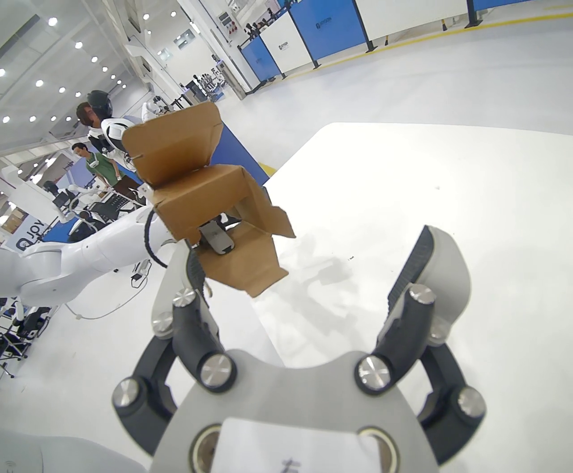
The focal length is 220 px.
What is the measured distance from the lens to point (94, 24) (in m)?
4.151

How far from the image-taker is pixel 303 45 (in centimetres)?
412.9

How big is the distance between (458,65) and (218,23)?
5.211m

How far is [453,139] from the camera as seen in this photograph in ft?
1.485

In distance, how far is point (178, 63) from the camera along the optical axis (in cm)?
556.0

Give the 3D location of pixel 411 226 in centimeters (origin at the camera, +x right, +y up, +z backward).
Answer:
(20.7, 0.2, -38.2)

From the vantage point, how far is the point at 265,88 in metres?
5.526

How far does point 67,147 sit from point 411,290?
7.778m

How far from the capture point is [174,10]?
502.3 cm

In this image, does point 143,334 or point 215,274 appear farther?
point 143,334

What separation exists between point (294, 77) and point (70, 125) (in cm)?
601.2

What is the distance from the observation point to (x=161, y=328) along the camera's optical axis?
7.6cm

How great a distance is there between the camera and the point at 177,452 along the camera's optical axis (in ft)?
0.141

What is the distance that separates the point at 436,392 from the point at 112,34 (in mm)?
8089

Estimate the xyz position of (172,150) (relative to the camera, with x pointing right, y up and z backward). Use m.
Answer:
(-0.104, 0.065, -0.175)

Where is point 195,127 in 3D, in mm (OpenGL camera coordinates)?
(-83, 84, -175)

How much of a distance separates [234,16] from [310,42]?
2.198 meters

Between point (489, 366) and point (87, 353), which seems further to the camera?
point (87, 353)

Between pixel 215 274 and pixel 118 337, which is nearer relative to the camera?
pixel 215 274

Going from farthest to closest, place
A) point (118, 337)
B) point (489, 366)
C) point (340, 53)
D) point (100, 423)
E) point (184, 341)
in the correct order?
point (340, 53) > point (118, 337) > point (100, 423) > point (489, 366) > point (184, 341)

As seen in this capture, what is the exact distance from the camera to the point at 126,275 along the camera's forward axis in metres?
2.693

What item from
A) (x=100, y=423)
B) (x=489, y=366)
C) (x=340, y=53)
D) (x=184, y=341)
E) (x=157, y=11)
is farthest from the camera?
(x=157, y=11)

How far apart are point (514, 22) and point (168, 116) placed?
344.7 cm
